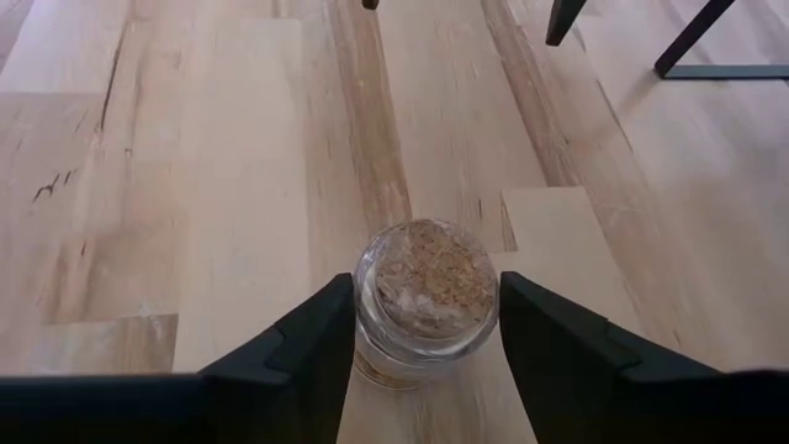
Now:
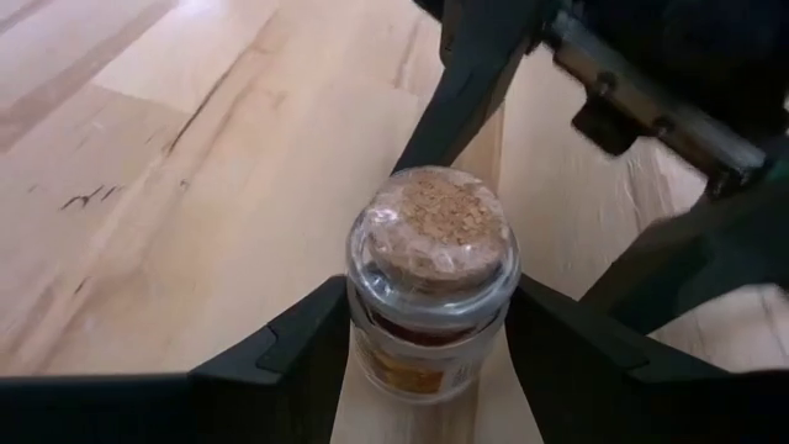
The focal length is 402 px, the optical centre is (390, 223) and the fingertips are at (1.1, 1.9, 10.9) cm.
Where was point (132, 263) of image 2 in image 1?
[115, 220]
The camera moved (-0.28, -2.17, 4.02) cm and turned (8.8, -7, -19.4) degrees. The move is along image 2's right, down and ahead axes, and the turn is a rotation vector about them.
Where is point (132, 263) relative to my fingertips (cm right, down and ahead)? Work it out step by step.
Same point in image 1: (115, 220)
Lens distortion: small
Corrected for the turn = (115, 220) rotated by (-8.8, 7, 19.4) degrees = (188, 202)
Disparity in y = 202 − 263 = -61 px
Pixels from centre = 202 − 223 = -21 px
Depth = (focal length × move down − pixels from centre × move ahead) ÷ disparity = (402 × (-2.17) − (-21) × 4.02) ÷ (-61) = (-872.34 − (-84.42)) ÷ (-61) = -787.92 ÷ (-61) = 12.9 cm
Right of the camera = (x − centre x) × depth ÷ focal length = (132 − 390) × 12.9 ÷ 402 = -8.3 cm
Down from the camera = (y − centre y) × depth ÷ focal length = (263 − 223) × 12.9 ÷ 402 = 1.3 cm
From the fingertips = (right, down, depth) − fingertips = (-8.3, 1.3, 12.9) − (1.1, 1.9, 10.9) = (-9.4, -0.6, 2.0) cm
Between the fingers? no
